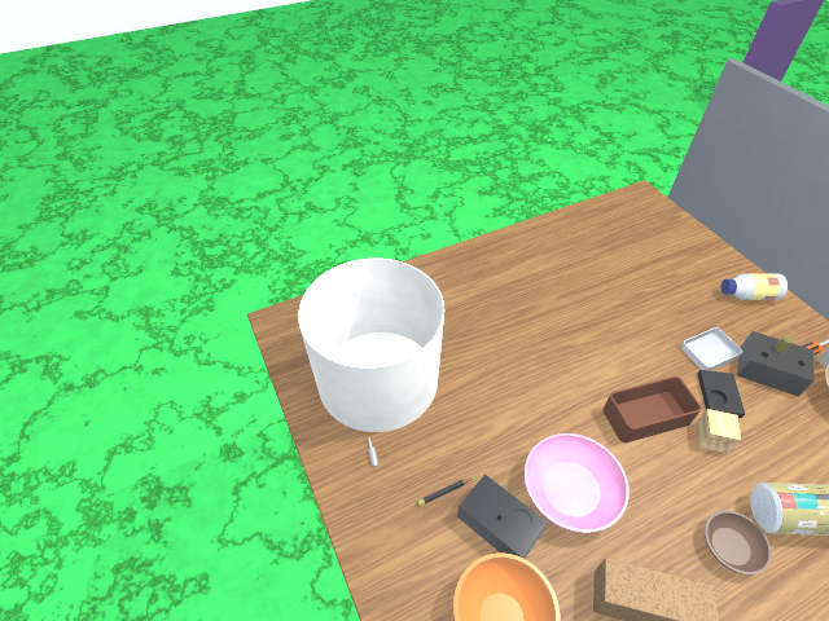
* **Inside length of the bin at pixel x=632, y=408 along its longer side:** 12.1 centimetres
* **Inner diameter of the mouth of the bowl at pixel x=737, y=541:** 7.6 centimetres
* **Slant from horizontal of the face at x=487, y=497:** 0°
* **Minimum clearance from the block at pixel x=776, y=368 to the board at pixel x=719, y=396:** 1.4 centimetres
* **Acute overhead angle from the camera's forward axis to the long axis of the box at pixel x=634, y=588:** 76°
